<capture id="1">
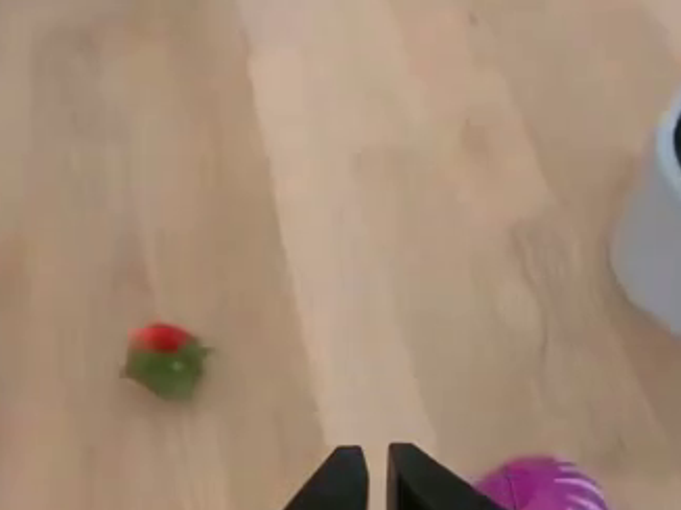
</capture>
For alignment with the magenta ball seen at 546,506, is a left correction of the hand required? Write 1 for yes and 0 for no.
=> 0
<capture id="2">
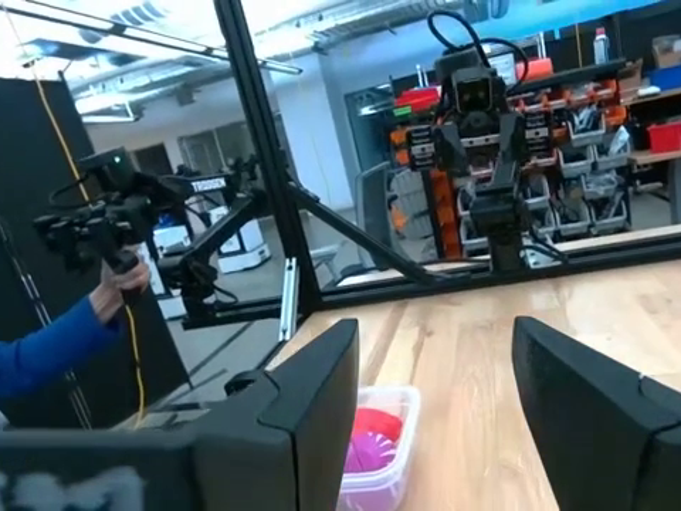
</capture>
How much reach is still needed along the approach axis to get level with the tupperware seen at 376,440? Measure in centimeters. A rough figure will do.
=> 19 cm
